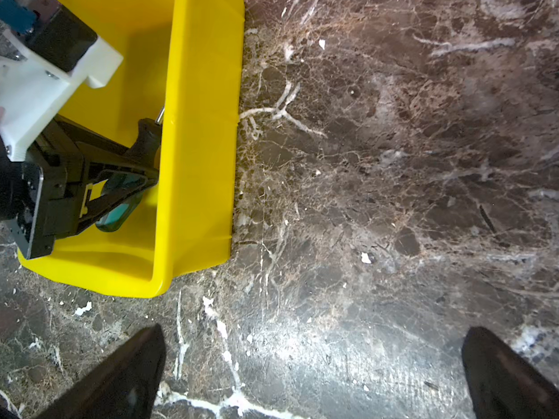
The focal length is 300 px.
Give me the side offset to the yellow bin at pixel (x=158, y=3), measured from the fingertips.
13.2 cm left
In the wrist-mounted camera's picture, how far above or below the tool's aim does the yellow bin at pixel (x=158, y=3) appear?
9.1 cm up
Moving forward 20 cm along where it's aimed, does the hand stay short of the yellow bin at pixel (x=158, y=3)? True or false?
true
